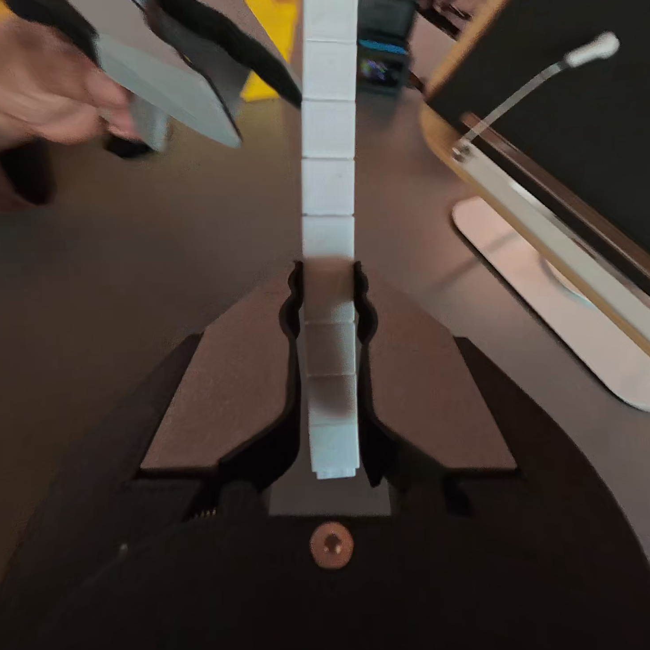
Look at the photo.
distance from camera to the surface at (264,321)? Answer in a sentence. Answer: The surface at (264,321) sits about 10.0 centimetres away.
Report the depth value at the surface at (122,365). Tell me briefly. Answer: 22.2 centimetres or so.
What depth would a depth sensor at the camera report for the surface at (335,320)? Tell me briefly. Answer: Roughly 13.7 centimetres from the viewpoint.
